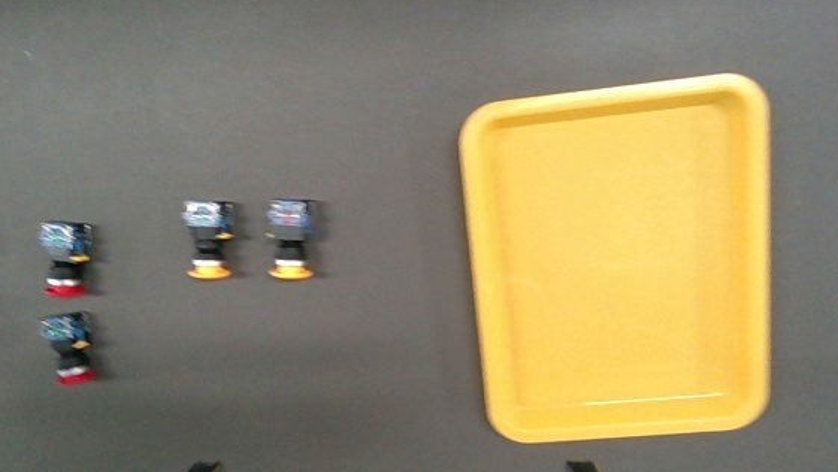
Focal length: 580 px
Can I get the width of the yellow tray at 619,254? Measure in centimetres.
Maybe 26.8 cm.
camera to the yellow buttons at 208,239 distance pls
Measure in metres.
0.578 m from the camera.
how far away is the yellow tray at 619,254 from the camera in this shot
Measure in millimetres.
That's 556 mm.
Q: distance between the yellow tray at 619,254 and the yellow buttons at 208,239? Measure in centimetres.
About 40.5 cm apart.
